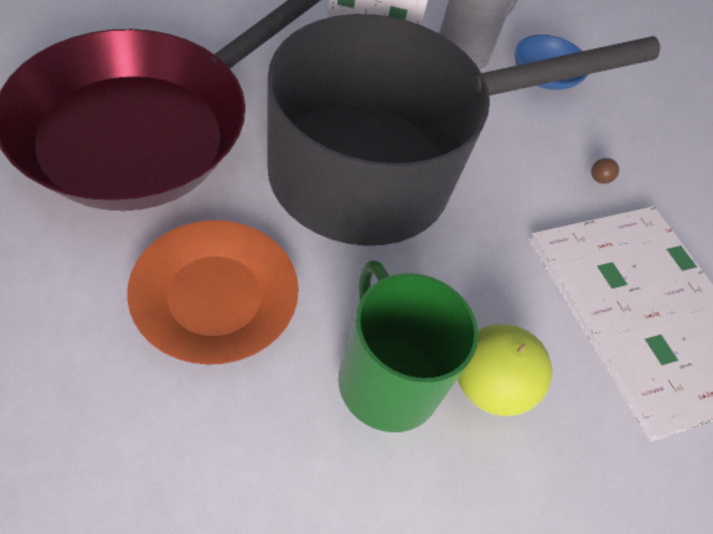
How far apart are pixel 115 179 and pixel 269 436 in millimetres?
301

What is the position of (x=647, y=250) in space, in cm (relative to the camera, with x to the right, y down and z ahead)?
(28.6, -1.6, 63.9)

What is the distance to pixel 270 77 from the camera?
1.795 feet

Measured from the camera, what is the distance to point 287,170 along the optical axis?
0.565 m

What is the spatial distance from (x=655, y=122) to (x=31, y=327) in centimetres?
71.4

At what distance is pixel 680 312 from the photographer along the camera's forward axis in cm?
60.1

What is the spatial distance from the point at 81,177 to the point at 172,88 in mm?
155

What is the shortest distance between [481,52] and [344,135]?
0.210 metres

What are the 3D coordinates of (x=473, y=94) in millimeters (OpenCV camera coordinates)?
(109, -163, 604)

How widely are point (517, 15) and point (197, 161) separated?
0.493 metres

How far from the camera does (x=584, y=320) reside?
0.584m

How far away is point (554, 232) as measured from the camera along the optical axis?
2.082 ft

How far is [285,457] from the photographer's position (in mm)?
478

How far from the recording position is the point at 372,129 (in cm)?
68.8

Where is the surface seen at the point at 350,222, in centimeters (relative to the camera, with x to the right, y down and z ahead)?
(-0.7, -4.1, 57.3)

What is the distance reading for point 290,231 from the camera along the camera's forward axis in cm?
60.0

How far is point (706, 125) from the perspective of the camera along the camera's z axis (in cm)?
77.7

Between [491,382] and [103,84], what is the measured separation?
0.513m
